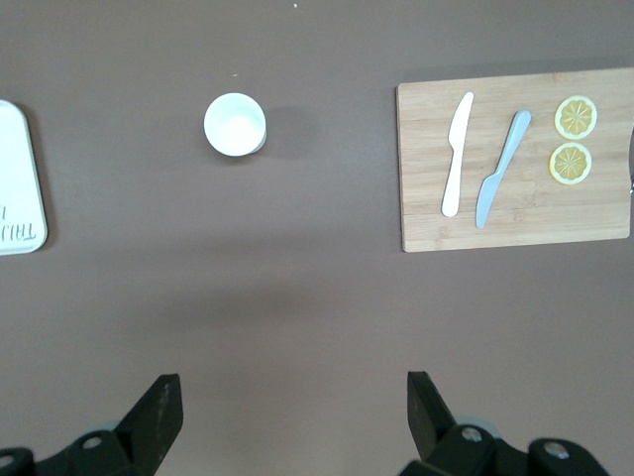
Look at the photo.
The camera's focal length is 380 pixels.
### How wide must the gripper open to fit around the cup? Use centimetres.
about 7.7 centimetres

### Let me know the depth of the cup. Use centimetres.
about 51.6 centimetres

